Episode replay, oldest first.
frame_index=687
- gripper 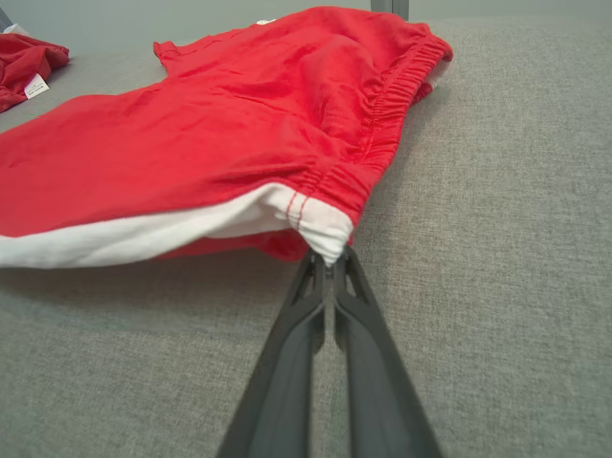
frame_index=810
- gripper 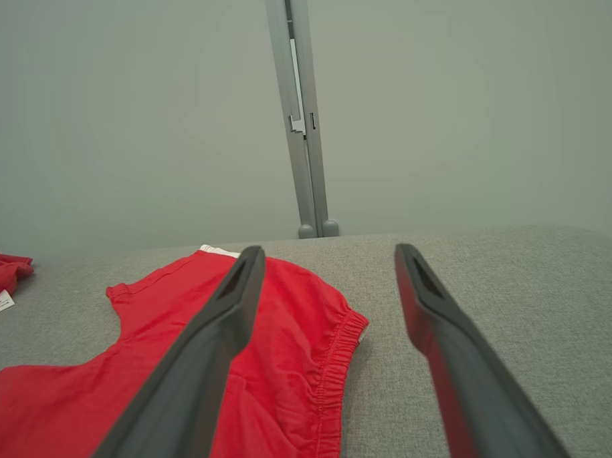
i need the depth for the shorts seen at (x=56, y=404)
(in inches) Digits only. 10
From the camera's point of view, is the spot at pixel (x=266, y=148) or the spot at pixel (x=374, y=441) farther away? spot at pixel (x=266, y=148)
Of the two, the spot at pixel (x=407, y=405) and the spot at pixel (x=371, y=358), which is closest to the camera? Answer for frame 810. spot at pixel (x=407, y=405)
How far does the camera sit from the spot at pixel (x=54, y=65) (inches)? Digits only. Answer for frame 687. 16
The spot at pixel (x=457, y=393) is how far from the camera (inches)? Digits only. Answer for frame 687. 4
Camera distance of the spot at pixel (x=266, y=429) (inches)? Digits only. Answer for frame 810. 8
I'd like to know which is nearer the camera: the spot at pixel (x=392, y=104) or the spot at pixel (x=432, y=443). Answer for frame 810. spot at pixel (x=432, y=443)
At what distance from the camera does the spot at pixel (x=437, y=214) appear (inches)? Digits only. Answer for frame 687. 6
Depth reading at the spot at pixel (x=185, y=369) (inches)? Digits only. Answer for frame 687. 6
